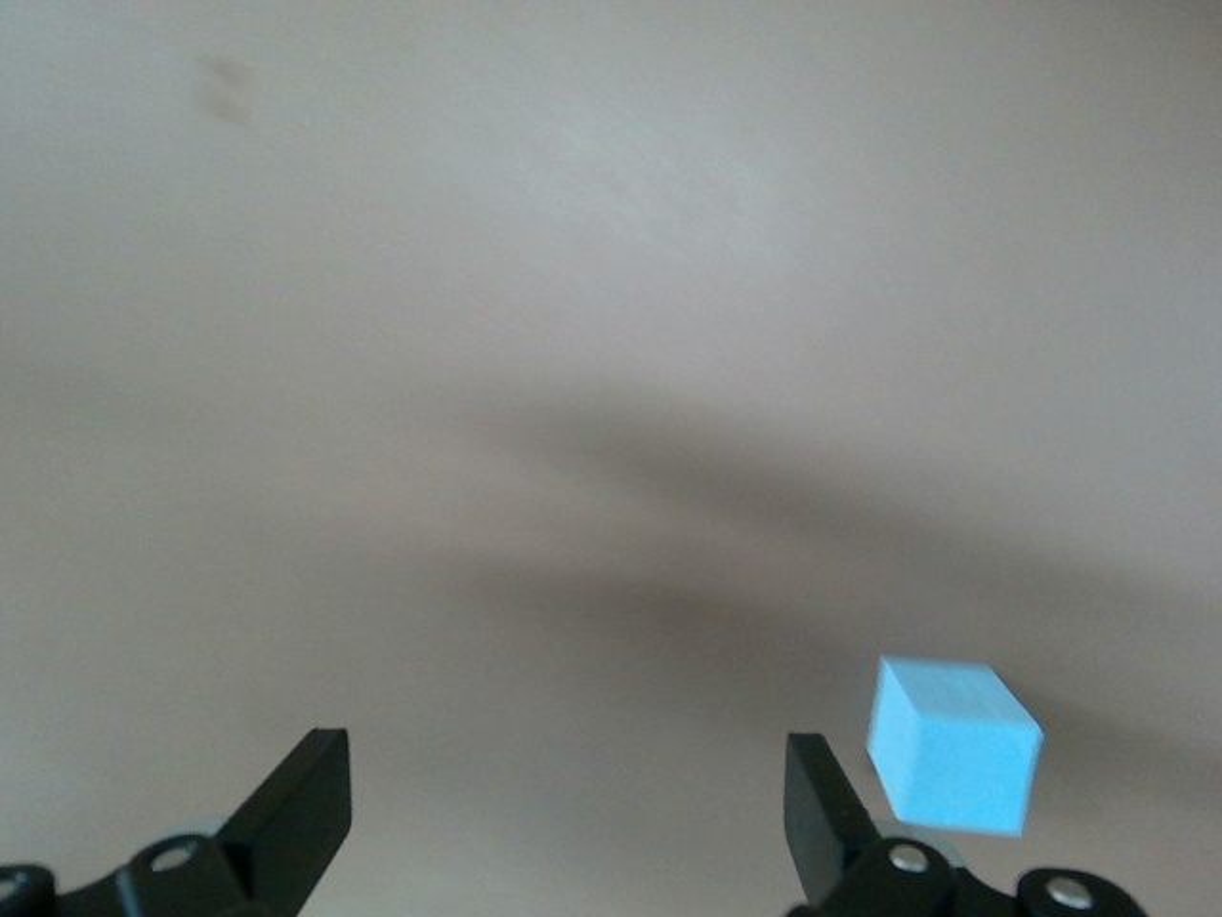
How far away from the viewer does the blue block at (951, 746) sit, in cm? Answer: 35.7
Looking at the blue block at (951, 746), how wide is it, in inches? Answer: 3.5
